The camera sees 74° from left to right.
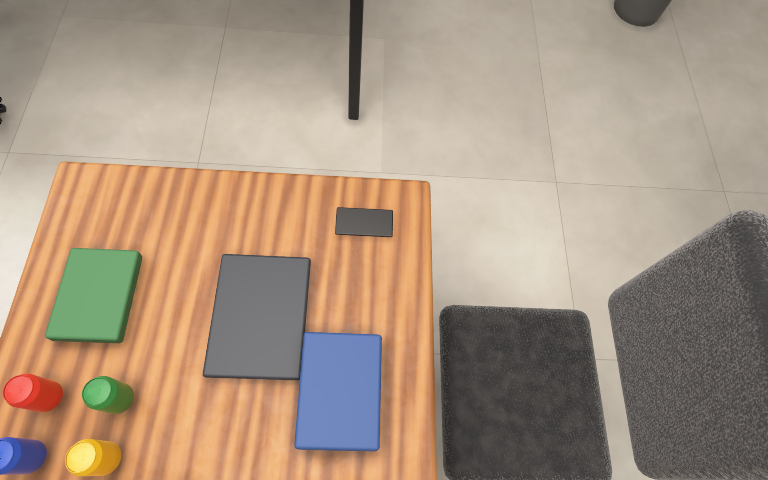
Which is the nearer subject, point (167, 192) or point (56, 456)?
point (56, 456)

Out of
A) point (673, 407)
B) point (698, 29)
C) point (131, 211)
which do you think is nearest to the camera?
point (673, 407)

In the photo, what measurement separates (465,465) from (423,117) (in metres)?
1.61

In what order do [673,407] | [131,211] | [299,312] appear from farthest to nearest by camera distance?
[131,211] → [299,312] → [673,407]

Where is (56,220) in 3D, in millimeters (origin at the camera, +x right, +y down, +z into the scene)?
(-823, -49, 1277)

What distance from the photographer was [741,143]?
248.7cm

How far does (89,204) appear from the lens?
1.30 metres

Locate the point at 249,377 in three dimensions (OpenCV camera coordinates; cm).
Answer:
(-30.2, 30.8, 113.9)

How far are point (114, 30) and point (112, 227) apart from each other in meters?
1.70

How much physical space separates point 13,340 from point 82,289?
0.605 ft

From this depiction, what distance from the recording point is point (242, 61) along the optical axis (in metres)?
2.47

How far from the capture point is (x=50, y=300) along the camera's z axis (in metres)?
1.19

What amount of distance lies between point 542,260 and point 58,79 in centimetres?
233.8

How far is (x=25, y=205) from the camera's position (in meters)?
2.08

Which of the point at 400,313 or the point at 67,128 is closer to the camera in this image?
the point at 400,313

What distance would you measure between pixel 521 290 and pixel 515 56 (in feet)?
4.18

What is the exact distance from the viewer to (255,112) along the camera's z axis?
235.5 cm

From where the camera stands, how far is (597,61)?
8.673ft

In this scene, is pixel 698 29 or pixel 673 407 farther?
pixel 698 29

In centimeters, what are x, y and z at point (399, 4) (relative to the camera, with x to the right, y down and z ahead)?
(8.3, -125.6, 271.1)

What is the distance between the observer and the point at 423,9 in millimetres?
2708

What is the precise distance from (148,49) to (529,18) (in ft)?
6.44

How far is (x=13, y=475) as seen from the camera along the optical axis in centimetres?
104.1
